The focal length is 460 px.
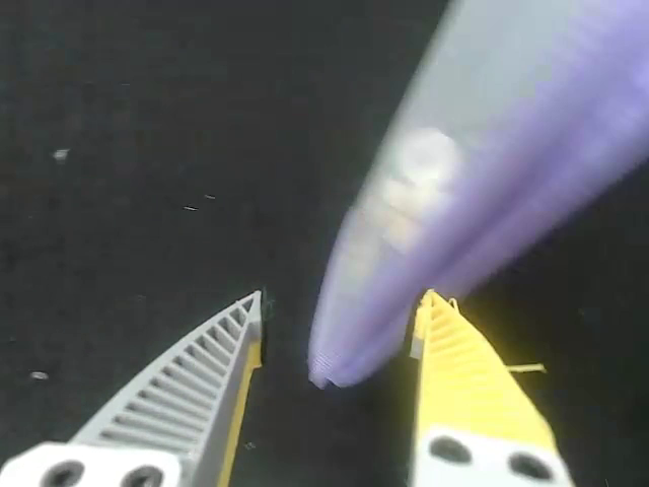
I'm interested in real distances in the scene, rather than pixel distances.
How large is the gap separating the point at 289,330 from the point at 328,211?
0.255 ft

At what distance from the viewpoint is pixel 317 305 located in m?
0.280

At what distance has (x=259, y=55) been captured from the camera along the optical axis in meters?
0.308

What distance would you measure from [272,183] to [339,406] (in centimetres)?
14.1

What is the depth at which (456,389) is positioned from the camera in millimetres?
92

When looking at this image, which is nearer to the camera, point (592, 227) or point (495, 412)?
point (495, 412)

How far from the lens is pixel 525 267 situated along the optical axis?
298 millimetres

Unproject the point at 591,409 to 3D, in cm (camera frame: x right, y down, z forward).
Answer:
(17.2, 10.6, 28.5)

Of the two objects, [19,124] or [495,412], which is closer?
[495,412]

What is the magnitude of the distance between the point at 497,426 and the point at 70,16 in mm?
340

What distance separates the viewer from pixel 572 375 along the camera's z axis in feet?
0.945

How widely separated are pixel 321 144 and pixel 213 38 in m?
0.102

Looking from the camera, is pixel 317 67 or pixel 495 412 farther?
pixel 317 67

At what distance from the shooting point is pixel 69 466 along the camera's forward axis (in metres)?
0.070

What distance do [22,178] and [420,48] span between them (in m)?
0.270

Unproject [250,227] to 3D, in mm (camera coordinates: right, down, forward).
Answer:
(-38, -6, 285)

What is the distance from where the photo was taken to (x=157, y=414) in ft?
0.282

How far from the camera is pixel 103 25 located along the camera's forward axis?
302 mm

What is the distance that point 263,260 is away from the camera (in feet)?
0.926

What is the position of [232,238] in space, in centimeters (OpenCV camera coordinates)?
(-4.9, 0.1, 28.3)

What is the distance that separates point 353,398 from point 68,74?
0.878 feet
